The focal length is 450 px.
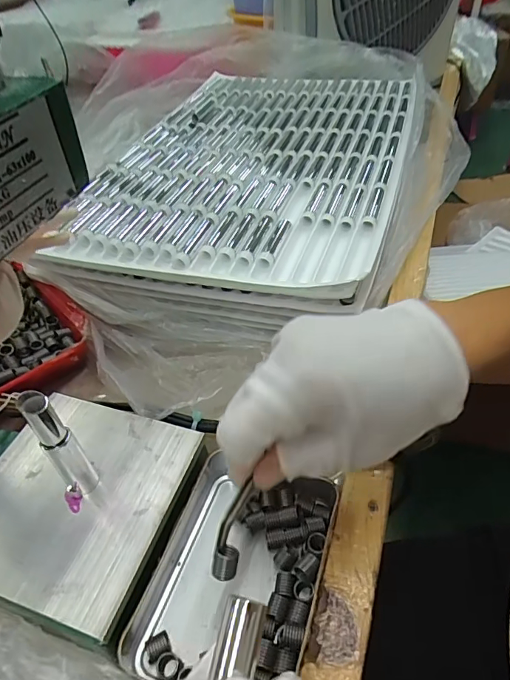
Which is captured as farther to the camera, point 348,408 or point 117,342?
point 117,342

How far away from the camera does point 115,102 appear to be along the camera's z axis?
74.6 cm

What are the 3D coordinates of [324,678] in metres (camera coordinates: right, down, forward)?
(0.034, 0.166, 0.223)

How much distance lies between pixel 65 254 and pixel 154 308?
0.089 metres

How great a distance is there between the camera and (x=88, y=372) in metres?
0.407

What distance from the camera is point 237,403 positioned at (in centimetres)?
20.8

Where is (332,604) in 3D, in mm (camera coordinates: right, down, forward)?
(42, 143, 244)

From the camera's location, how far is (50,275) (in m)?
0.432

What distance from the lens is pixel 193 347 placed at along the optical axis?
0.408m

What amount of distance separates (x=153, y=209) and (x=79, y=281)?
0.097 m

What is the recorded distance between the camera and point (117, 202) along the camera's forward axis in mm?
448

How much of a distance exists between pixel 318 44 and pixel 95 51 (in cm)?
57.7

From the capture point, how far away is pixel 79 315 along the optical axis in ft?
1.349

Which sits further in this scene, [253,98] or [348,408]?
[253,98]

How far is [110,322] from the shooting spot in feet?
1.359

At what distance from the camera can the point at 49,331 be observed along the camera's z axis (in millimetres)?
412

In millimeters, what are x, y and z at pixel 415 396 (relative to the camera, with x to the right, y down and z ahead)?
(73, 26, 204)

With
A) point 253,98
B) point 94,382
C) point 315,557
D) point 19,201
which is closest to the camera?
point 19,201

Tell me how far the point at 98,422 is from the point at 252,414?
0.502ft

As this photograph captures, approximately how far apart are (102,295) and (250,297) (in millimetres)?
148

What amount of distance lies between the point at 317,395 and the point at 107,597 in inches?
5.96

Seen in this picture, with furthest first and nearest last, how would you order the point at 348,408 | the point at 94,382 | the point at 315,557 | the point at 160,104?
the point at 160,104 → the point at 94,382 → the point at 315,557 → the point at 348,408

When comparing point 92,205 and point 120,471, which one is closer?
point 120,471
